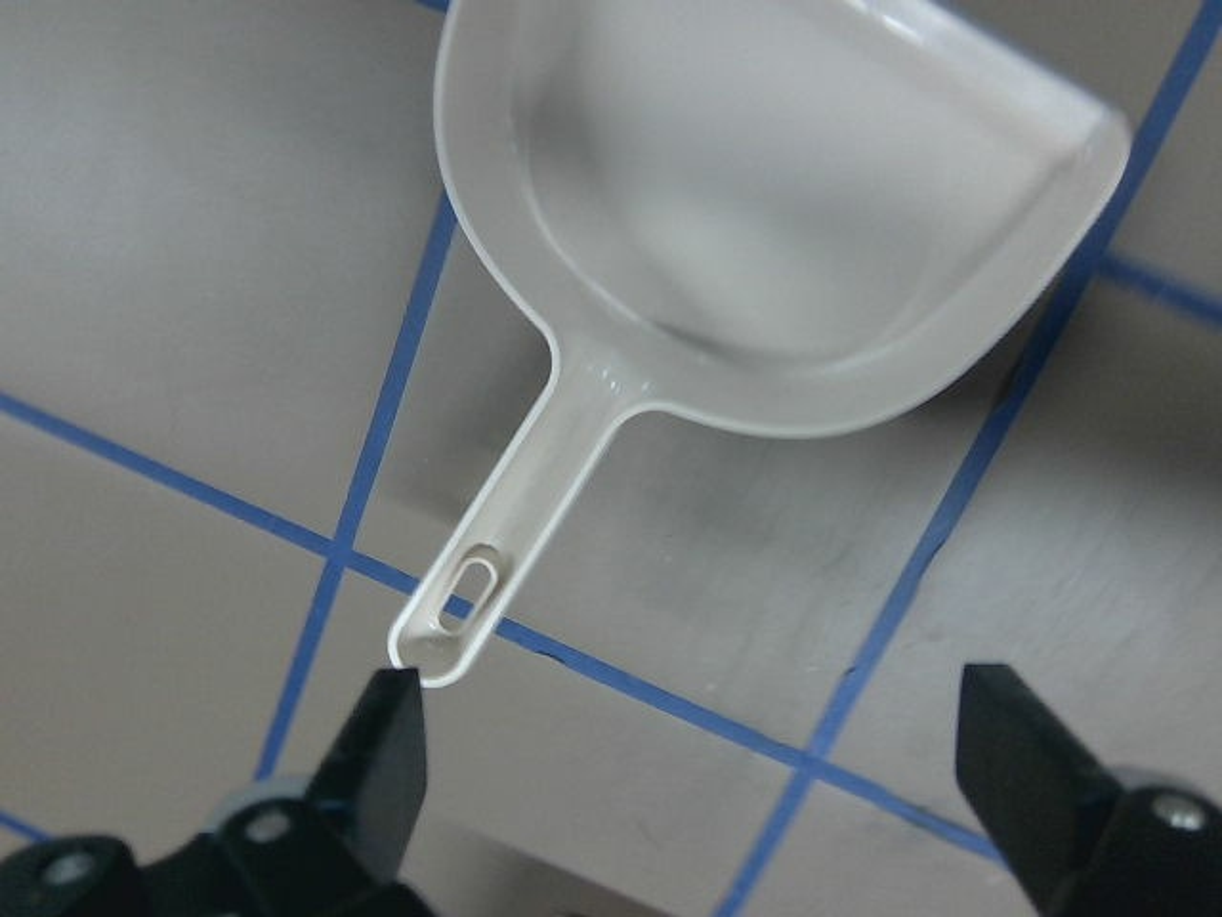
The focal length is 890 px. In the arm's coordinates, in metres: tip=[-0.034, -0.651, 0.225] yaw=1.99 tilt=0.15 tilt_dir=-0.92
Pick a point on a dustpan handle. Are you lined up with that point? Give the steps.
Dustpan handle: pixel (503, 533)
Going straight down, the gripper lands at: (740, 426)
Gap right in the picture ≈ -0.089 m
Gap up in the picture ≈ -0.036 m
Picture right, in the arm's axes = (cos(yaw), sin(yaw)) = (cos(1.99), sin(1.99)) = (-0.407, 0.913)
Picture up, in the arm's axes = (-sin(yaw), cos(yaw)) = (-0.913, -0.407)
Move = gap right × picture right + gap up × picture up = -0.089 × (-0.407, 0.913) + (-0.036) × (-0.913, -0.407) = (0.069, -0.067) m
Target = tip + move = (-0.034, -0.651) + (0.069, -0.067) = (0.035, -0.718) m
Distance to move = √(0.069² + (-0.067)²) = 0.096 m
Lined up (within 0.02 m)? 0.096 ≥ 0.02, so no
